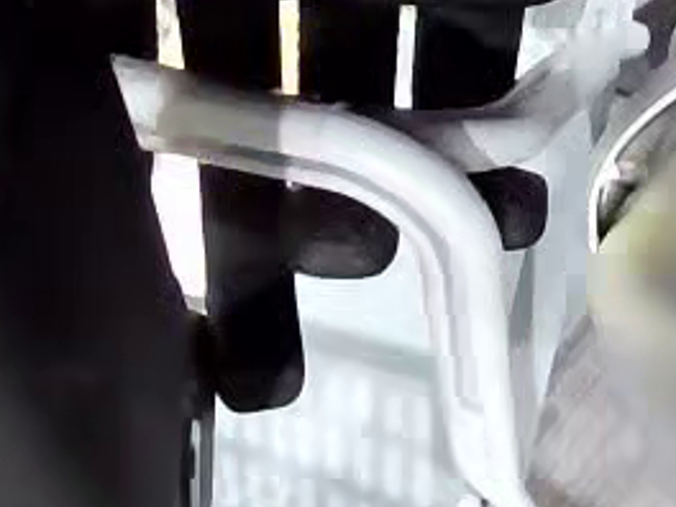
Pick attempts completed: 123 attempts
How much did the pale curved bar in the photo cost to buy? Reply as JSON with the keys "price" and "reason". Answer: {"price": null, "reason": "The photo can't show what it cost."}
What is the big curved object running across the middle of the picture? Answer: A white handle
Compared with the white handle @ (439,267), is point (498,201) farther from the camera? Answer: yes
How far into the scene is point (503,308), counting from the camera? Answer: 9.4 cm
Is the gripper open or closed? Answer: It can't be told for certain from this view whether the gripper is open or closed.
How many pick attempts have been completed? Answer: 123 attempts
